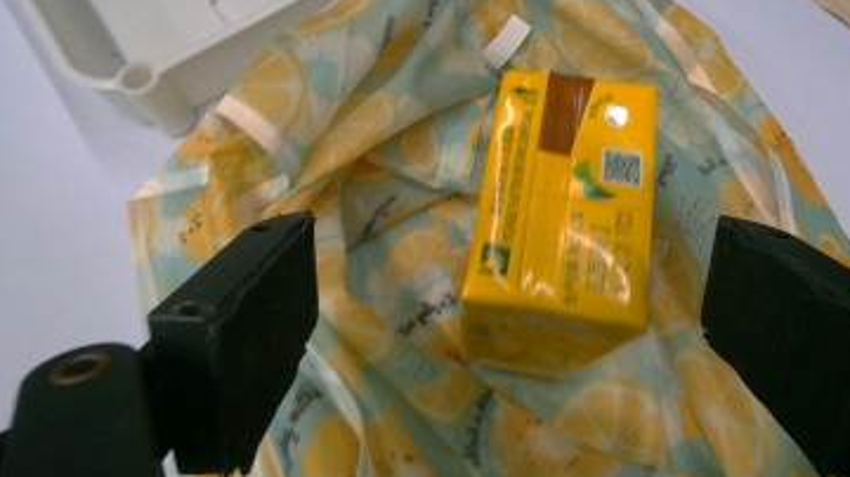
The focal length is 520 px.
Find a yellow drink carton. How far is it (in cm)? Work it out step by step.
Pixel: (563, 227)
Edge pixels: (479, 216), (650, 236)
Size in the image = sqrt((650 - 479)^2 + (236 - 216)^2) = 172 px
True size ≈ 3.9 cm
Depth = focal length * true size / size in the image = 520 * 3.9 / 172 = 11.8 cm
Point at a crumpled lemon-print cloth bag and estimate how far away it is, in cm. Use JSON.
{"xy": [395, 154], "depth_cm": 22.0}
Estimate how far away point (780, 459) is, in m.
0.181
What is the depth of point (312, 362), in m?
0.158
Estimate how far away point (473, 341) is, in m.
0.152
